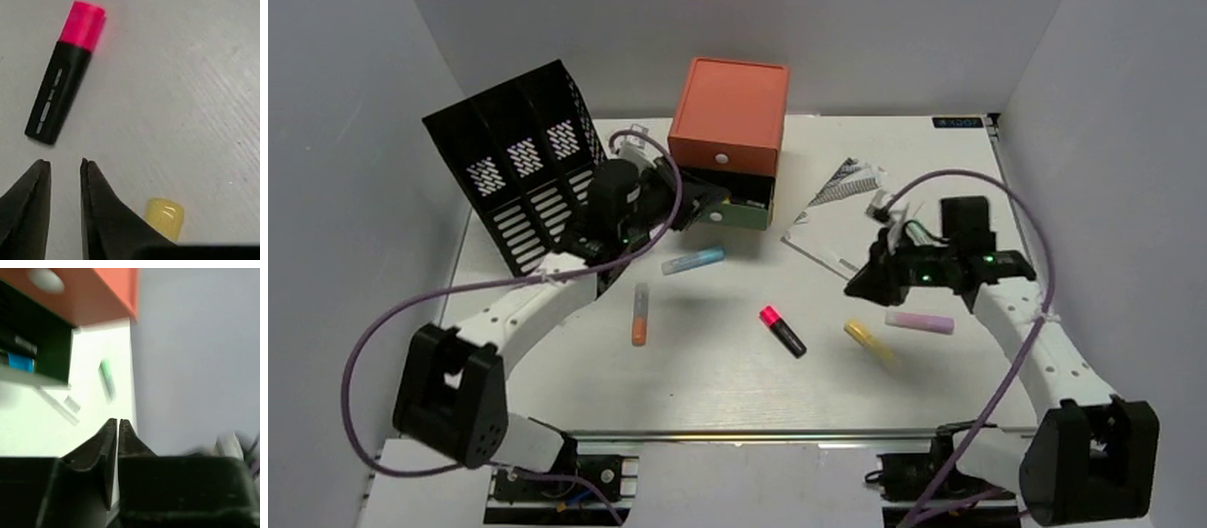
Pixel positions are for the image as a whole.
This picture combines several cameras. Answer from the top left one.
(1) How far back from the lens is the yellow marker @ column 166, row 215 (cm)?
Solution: 27.3 cm
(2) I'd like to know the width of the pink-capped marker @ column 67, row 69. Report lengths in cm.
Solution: 2.6 cm
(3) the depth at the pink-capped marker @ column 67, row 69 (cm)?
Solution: 31.0 cm
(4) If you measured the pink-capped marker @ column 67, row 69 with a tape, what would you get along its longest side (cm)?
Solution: 10.6 cm
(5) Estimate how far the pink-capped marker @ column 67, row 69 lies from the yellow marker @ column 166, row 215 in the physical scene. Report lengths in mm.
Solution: 120 mm
